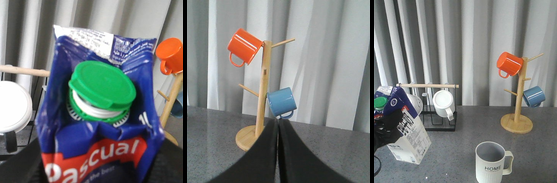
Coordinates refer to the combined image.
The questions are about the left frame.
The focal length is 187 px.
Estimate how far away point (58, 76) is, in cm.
7.6
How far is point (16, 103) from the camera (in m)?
0.307
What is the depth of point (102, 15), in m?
0.537
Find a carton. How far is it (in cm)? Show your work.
Location: (100, 133)
Edges: (42, 104), (154, 104)
Size in pixels = 154 - 42 = 112 px
True size ≈ 4.3 cm
Distance = focal length * true size / size in pixels = 187 * 4.3 / 112 = 7.2 cm
